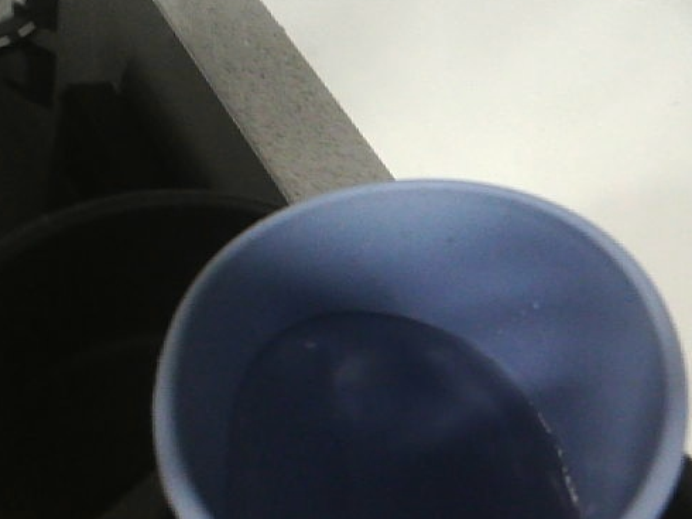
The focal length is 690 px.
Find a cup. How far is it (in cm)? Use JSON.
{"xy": [407, 364], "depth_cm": 14.4}
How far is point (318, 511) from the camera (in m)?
0.132
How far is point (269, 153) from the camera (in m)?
0.494
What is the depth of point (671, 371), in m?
0.094
